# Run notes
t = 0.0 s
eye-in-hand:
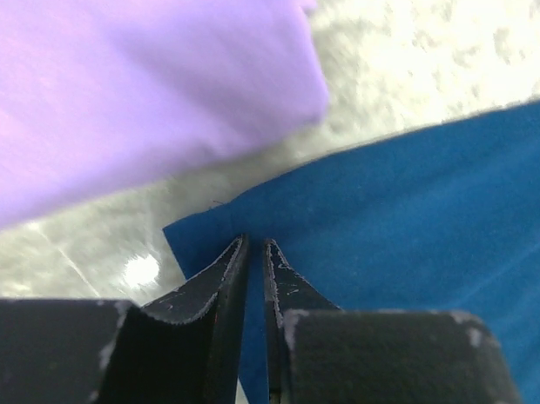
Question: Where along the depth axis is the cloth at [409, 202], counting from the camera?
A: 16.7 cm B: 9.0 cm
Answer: A: 16.7 cm

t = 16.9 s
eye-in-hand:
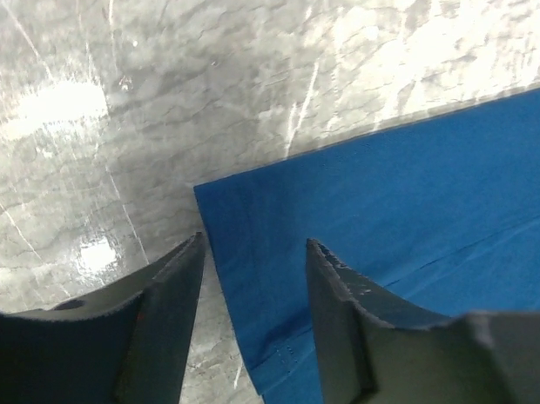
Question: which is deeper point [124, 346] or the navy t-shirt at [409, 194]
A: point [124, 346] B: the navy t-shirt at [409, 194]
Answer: B: the navy t-shirt at [409, 194]

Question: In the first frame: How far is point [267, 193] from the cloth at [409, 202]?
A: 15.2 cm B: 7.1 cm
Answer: B: 7.1 cm

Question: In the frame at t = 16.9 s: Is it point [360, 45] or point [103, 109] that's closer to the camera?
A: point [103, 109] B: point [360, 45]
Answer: A: point [103, 109]

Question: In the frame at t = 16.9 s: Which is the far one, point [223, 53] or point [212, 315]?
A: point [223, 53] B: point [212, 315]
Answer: B: point [212, 315]

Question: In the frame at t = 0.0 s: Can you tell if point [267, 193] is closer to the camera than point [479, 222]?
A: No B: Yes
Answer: B: Yes

